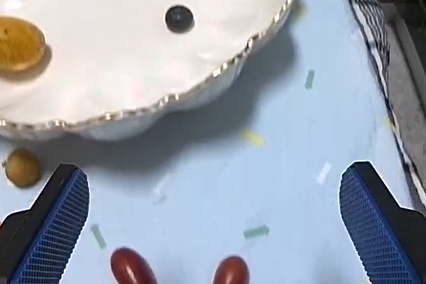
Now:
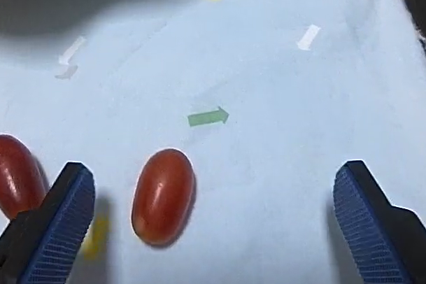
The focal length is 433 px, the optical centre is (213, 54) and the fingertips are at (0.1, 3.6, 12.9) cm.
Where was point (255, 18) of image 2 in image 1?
[288, 159]
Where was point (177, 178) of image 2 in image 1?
[239, 274]
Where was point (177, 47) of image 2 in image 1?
[235, 182]
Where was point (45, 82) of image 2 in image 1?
[145, 207]
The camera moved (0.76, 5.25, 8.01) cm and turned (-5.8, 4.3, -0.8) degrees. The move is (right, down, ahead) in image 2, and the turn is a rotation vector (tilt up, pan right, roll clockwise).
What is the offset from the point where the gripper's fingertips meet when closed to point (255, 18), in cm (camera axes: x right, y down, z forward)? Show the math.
Match in image 1: (288, 159)
Lens distortion: small
Without the rotation = (288, 159) rotated by (5.8, -4.3, 0.8) degrees = (253, 114)
Disparity in y = 114 - 18 = 96 px
Pixels from centre = 114 - 54 = 60 px
Depth = (focal length * move down - pixels from centre * move ahead) / disparity = (433 * 5.25 - 60 * 8.01) / 96 = (2273.25 - 480.6) / 96 = 1792.65 / 96 = 18.7 cm
Right of the camera = (x - centre x) * depth / focal length = (255 - 213) * 18.7 / 433 = 1.8 cm
Down from the camera = (y - centre y) * depth / focal length = (18 - 54) * 18.7 / 433 = -1.6 cm
Offset = (right, down, depth) - fingertips = (1.8, -1.6, 18.7) - (0.1, 3.6, 12.9) = (1.7, -5.2, 5.8) cm
Between the fingers? no
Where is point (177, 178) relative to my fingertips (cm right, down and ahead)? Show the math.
Match in image 1: (239, 274)
Lens distortion: too large to triangulate
Depth by eye ~ 12.7 cm
Right of the camera ~ -1.1 cm
Down from the camera ~ 3.8 cm
Offset = (right, down, depth) - fingertips = (-1.1, 3.8, 12.7) - (0.1, 3.6, 12.9) = (-1.2, 0.2, -0.2) cm
Between the fingers? yes
